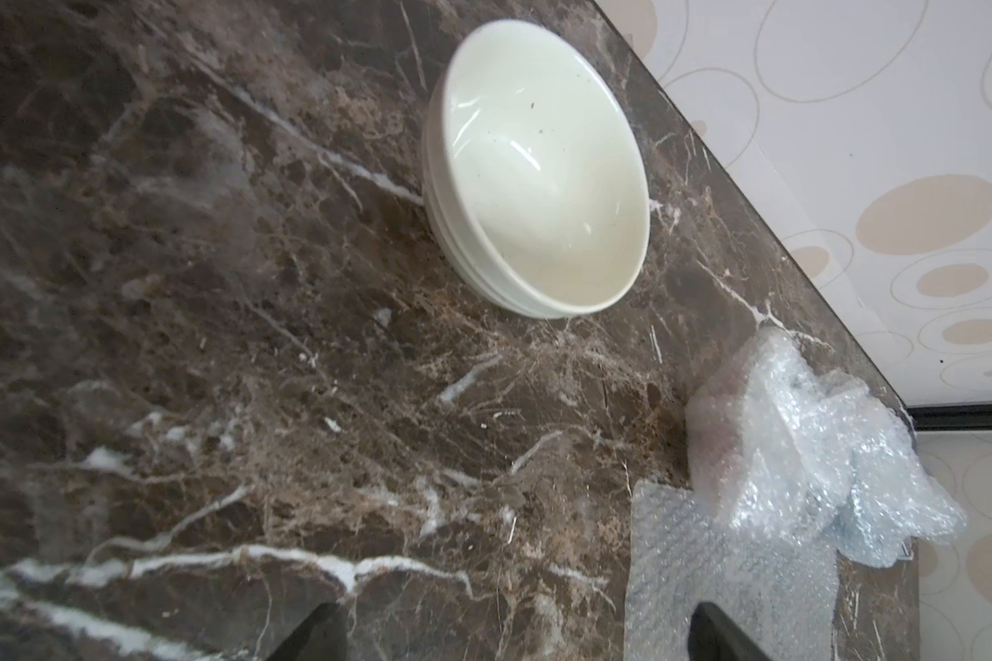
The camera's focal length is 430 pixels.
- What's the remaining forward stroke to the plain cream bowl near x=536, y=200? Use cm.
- The plain cream bowl near x=536, y=200: 18.8 centimeters.
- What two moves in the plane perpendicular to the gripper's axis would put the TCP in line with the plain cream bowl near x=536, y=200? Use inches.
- Shift 0.5 inches right and 2.5 inches up.
